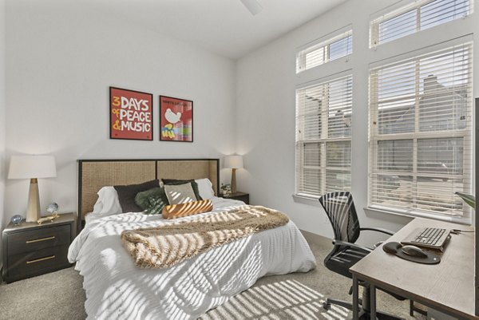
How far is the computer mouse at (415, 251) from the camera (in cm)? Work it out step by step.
Endpoints: (401, 248), (426, 254)
True size ~ 13.9 cm
Size in pixels = sqrt((426 - 401)**2 + (254 - 248)**2) = 26 px
Focal length ~ 230 px
Distance = focal length * true size / size in pixels = 230 * 13.9 / 26 = 123.0 cm
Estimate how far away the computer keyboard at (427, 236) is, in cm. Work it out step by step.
Endpoints: (414, 235), (446, 237)
True size ~ 21.2 cm
Size in pixels = sqrt((446 - 414)**2 + (237 - 235)**2) = 32 px
Distance = focal length * true size / size in pixels = 230 * 21.2 / 32 = 152.4 cm
